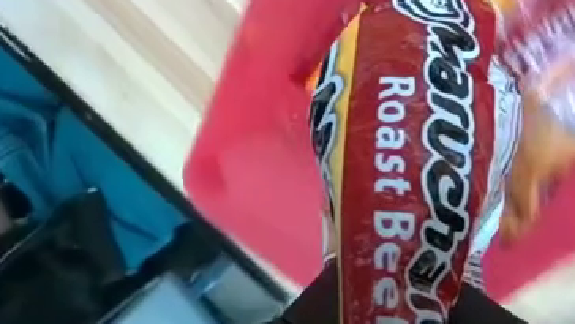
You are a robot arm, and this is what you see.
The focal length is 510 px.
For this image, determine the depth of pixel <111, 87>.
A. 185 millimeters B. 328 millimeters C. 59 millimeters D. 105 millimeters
B
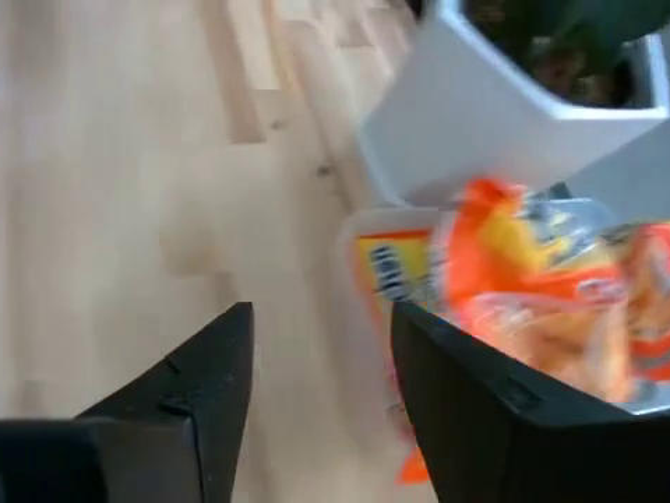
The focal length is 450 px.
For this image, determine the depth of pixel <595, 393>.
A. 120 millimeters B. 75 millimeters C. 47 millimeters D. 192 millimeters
D
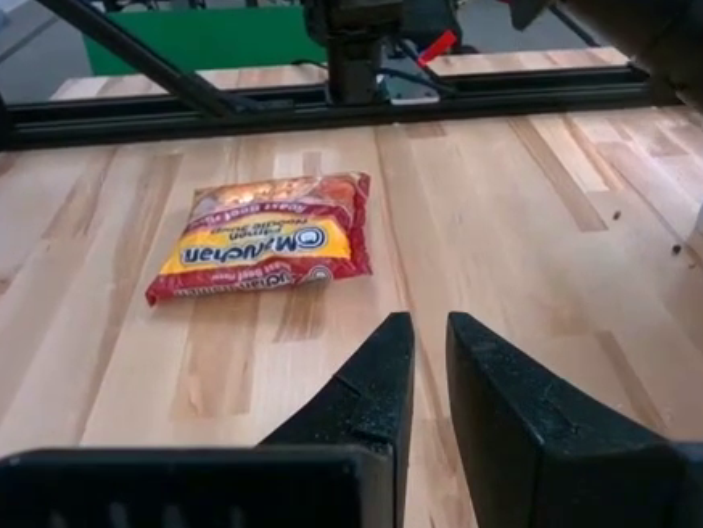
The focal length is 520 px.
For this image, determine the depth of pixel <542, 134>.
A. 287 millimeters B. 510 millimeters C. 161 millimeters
B
